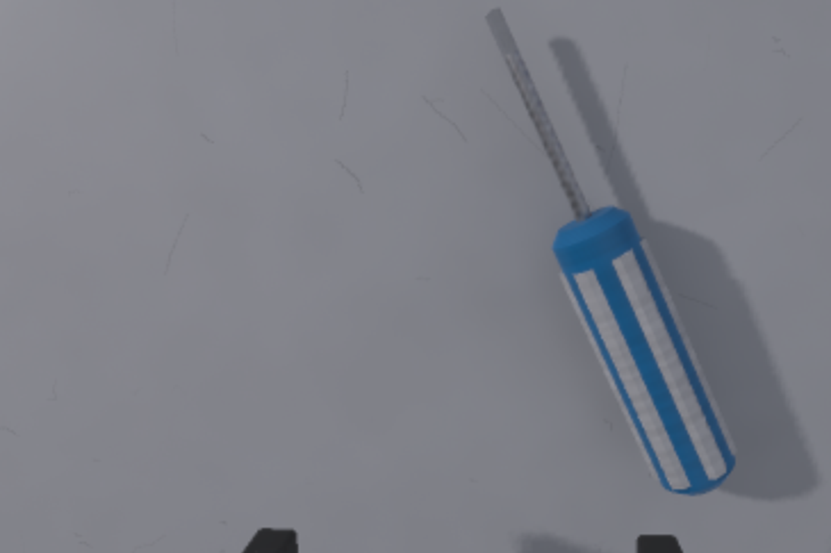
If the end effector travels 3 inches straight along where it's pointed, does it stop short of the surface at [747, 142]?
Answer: No
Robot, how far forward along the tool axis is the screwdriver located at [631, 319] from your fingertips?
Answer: 0.7 inches
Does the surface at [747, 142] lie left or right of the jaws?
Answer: Right
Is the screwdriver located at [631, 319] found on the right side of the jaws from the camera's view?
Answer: Yes
